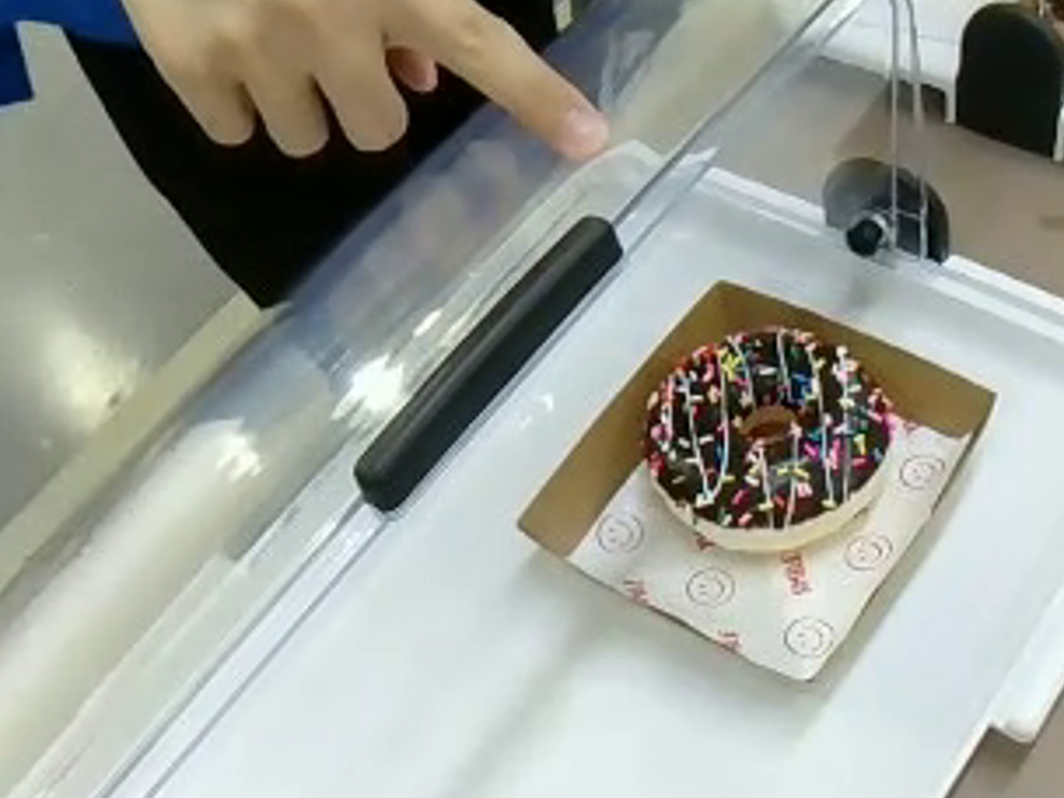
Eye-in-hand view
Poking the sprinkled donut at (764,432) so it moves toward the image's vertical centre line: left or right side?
right

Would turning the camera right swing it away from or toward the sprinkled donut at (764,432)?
toward

